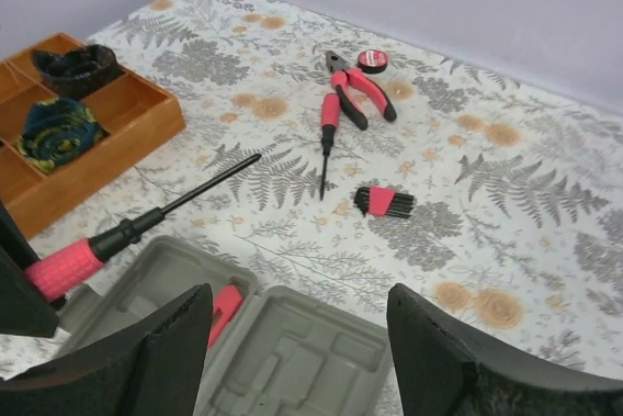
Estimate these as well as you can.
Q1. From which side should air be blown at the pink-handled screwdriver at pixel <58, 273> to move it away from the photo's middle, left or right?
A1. Right.

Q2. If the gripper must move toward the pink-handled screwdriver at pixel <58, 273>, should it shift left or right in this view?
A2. Left.

